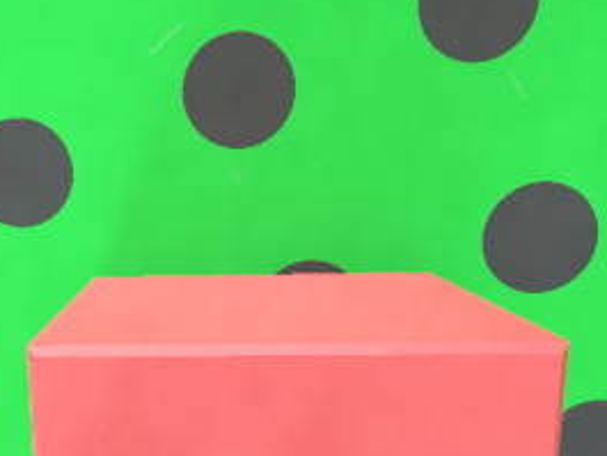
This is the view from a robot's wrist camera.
depth at the surface at (582, 221) - 17 centimetres
camera-to-surface at (468, 53) distance - 17 centimetres
estimated 3D distance, the surface at (186, 145) to the surface at (582, 221) - 8 centimetres
nearest pick (the surface at (582, 209), the surface at (111, 340)) - The surface at (111, 340)
closest to lens, the surface at (527, 381) or the surface at (12, 44) - The surface at (527, 381)
d(the surface at (12, 44), the surface at (527, 381)) - 12 centimetres
the surface at (186, 145) distance from lens - 16 centimetres
the surface at (582, 209) to the surface at (111, 340) dist - 11 centimetres
